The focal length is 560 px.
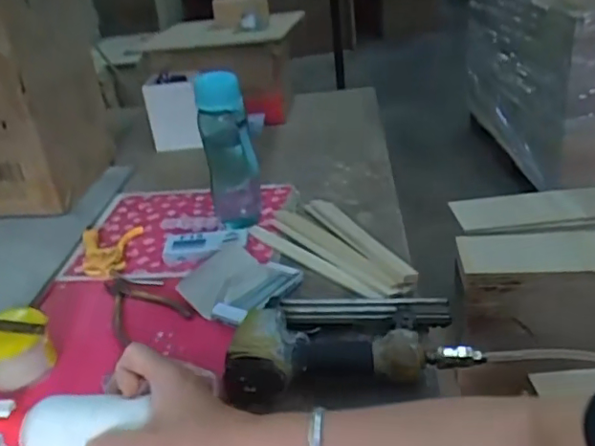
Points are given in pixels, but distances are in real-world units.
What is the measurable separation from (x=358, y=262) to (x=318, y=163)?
15.35 inches

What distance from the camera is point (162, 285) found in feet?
2.587

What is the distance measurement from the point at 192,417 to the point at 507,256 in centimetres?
65.1

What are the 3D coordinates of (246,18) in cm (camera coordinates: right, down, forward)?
(-13.0, -51.8, 142.8)

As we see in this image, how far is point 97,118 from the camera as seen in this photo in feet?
3.879

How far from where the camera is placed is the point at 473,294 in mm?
821

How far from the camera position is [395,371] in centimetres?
54.9

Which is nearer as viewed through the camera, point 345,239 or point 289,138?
point 345,239

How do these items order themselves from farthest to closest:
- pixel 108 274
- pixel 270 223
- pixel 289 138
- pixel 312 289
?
pixel 289 138, pixel 270 223, pixel 108 274, pixel 312 289

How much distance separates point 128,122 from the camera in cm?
155.2

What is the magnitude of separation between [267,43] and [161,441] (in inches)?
40.83

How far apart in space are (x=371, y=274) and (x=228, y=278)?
0.653 feet

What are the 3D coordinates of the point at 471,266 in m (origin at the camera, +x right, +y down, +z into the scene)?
(0.285, 0.071, 0.922)

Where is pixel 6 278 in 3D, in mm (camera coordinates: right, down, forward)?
(-423, 80, 817)

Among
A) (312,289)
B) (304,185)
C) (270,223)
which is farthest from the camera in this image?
(304,185)

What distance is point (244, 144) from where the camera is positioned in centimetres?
85.0

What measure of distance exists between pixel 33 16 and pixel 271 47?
50.7 centimetres

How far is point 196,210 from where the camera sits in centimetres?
99.3

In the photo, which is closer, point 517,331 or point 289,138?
point 517,331

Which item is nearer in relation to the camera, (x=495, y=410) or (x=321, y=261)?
(x=495, y=410)

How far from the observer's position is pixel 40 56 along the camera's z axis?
1032mm

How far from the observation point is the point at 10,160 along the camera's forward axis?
3.112ft

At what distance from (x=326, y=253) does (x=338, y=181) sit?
0.890ft
